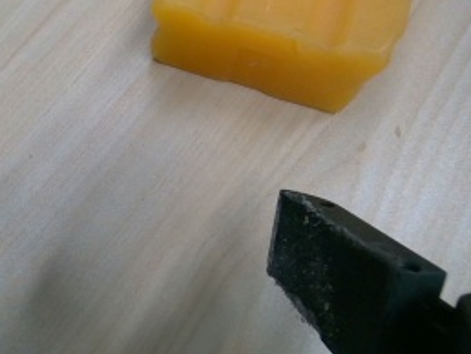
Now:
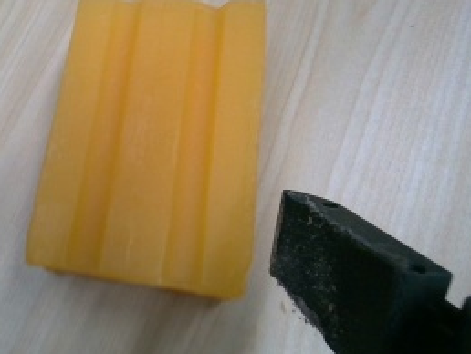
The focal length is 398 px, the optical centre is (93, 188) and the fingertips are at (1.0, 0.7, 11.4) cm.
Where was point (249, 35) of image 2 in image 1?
out of view
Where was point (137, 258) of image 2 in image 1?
[279, 8]
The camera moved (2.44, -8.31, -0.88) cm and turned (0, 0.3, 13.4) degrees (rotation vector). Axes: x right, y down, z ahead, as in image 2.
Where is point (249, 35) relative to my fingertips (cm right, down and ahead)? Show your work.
Match in image 1: out of view, so can't triangulate
Depth ≈ 13.7 cm
Right of the camera = (x - centre x) × depth / focal length = (249 - 93) × 13.7 / 398 = 5.4 cm
Down from the camera = (y - centre y) × depth / focal length = (35 - 188) × 13.7 / 398 = -5.3 cm
From the fingertips = (right, down, depth) - fingertips = (5.4, -5.3, 13.7) - (1.0, 0.7, 11.4) = (4.4, -6.0, 2.3) cm
Is that point where the fingertips would close? no
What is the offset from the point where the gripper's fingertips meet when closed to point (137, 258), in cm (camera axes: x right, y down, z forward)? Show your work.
Match in image 1: (279, 8)
Lens distortion: small
With the camera's turn undone = (279, 8) rotated by (0, -0.3, -13.4) degrees = (230, -29)
Parallax in y = -29 - 258 = -287 px
Pixels from centre = -29 - 188 = -217 px
Depth = (focal length × move down - pixels from centre × move ahead) / parallax = (398 × (-8.31) - (-217) × (-0.88)) / (-287) = (-3307.38 - 190.96) / (-287) = -3498.34 / (-287) = 12.2 cm
Right of the camera = (x - centre x) × depth / focal length = (137 - 93) × 12.2 / 398 = 1.3 cm
Down from the camera = (y - centre y) × depth / focal length = (258 - 188) × 12.2 / 398 = 2.1 cm
From the fingertips = (right, down, depth) - fingertips = (1.3, 2.1, 12.2) - (1.0, 0.7, 11.4) = (0.3, 1.4, 0.8) cm
Is that point where the fingertips would close? maybe
